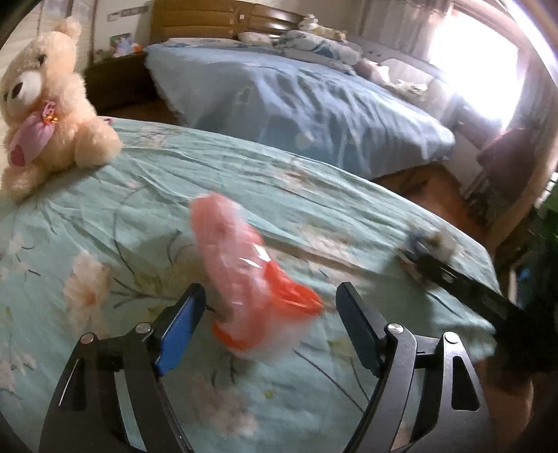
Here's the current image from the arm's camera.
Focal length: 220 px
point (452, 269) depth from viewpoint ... 13 cm
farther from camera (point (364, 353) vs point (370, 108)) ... point (370, 108)
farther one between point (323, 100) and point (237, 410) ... point (323, 100)
